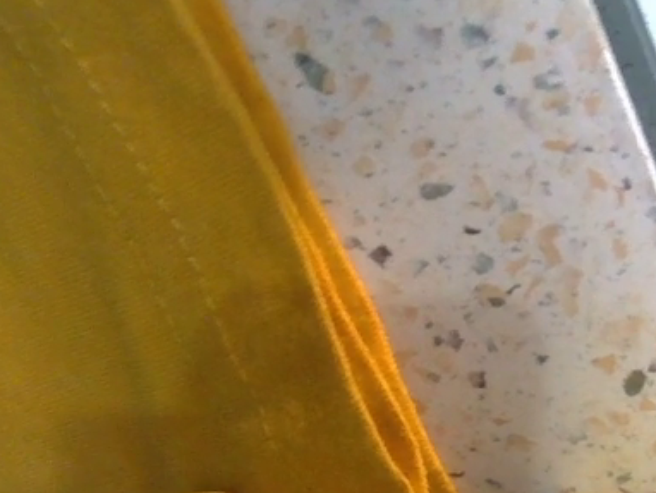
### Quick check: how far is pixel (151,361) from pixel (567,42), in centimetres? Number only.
6.4

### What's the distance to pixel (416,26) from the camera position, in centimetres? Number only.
7.5

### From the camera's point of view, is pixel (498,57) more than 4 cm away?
yes

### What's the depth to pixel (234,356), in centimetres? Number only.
8.6

